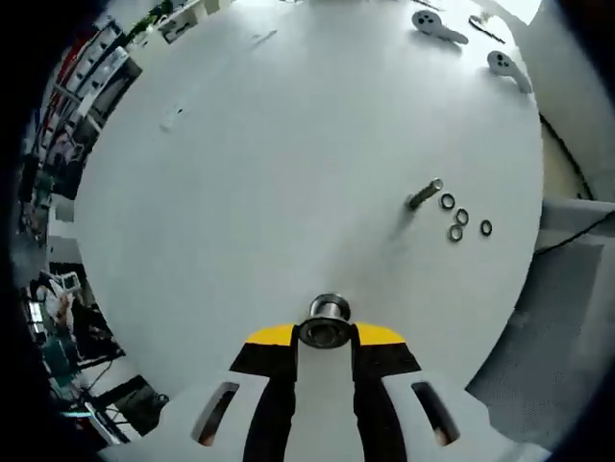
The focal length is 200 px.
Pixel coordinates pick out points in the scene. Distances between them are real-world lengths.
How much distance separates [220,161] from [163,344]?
0.280 m

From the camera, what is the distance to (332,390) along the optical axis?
0.576 ft

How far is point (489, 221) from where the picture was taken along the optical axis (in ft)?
0.557

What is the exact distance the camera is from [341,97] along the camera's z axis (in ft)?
0.676

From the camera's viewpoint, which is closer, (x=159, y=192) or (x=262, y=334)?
(x=262, y=334)

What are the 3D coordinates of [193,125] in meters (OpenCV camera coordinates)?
(-0.192, -0.164, 0.228)

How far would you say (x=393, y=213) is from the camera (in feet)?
0.608

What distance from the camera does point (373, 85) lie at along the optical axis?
0.205m

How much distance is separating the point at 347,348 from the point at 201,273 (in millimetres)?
179

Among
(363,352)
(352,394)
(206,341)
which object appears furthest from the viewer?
(206,341)

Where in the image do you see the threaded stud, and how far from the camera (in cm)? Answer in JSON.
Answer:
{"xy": [424, 194], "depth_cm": 14.2}

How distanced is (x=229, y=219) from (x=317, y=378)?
196mm

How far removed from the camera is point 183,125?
0.232 m

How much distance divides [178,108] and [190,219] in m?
0.230

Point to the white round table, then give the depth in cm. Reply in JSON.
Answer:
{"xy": [241, 193], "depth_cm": 20.5}

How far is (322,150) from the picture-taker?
20.0 centimetres

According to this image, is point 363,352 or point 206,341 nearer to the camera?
point 363,352

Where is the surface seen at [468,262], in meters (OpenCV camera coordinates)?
(0.154, 0.029, 0.171)

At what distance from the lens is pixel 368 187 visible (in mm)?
191
